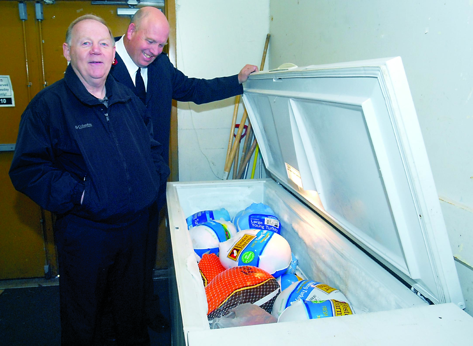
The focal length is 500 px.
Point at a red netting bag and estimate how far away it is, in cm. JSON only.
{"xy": [241, 290], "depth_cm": 192.7}
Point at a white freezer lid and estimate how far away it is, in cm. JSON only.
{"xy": [358, 163], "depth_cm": 167.8}
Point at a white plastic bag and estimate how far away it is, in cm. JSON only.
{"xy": [243, 317], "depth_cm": 178.9}
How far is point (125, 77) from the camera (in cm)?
255.0
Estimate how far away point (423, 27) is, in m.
1.77
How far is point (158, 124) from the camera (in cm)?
275.8
